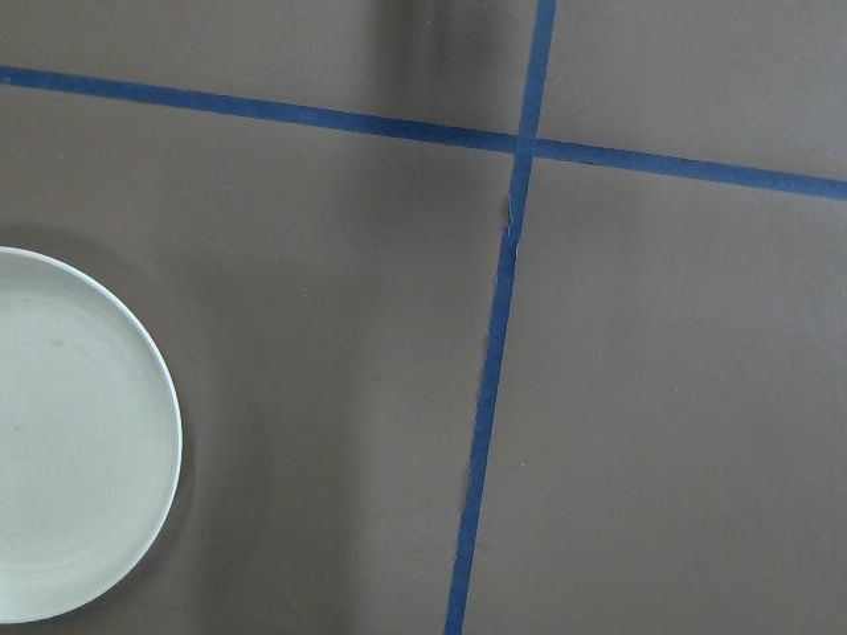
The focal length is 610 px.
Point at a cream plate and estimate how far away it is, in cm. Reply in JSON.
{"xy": [66, 438], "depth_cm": 34.7}
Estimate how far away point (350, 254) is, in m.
0.34
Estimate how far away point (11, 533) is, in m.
0.35
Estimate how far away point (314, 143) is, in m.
0.34
